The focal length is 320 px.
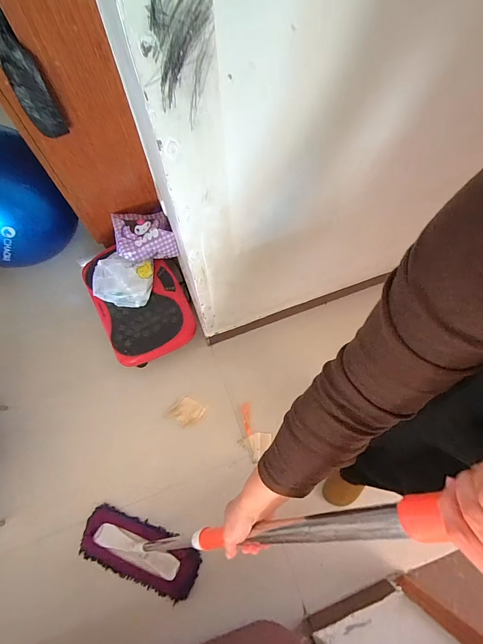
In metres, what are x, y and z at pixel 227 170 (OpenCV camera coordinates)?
(-0.027, -0.280, 0.577)

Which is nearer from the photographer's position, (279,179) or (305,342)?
(279,179)

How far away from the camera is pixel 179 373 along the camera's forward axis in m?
1.253

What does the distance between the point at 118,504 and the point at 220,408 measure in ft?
1.578

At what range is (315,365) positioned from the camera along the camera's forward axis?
1322 mm

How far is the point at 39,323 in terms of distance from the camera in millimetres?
1433

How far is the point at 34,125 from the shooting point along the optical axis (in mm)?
906

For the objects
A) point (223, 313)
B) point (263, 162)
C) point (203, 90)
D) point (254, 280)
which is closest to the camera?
point (203, 90)

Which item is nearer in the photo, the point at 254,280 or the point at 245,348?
the point at 254,280

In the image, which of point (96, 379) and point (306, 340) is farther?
point (96, 379)

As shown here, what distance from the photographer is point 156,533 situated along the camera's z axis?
1.073 m

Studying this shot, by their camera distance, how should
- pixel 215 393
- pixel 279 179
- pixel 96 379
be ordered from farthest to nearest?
pixel 96 379, pixel 215 393, pixel 279 179

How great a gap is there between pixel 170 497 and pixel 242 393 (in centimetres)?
45.0

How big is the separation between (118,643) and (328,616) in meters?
0.791

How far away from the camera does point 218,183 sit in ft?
1.958

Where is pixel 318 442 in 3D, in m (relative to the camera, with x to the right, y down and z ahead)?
(0.080, 0.126, 0.338)

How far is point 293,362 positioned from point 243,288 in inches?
18.11

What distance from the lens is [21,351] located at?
4.532 ft

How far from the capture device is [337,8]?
17.73 inches

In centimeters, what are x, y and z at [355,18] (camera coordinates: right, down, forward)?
(17.0, -45.7, 47.4)

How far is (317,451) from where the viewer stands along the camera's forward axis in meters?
0.341

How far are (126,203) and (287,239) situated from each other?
775 mm

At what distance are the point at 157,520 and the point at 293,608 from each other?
20.03 inches
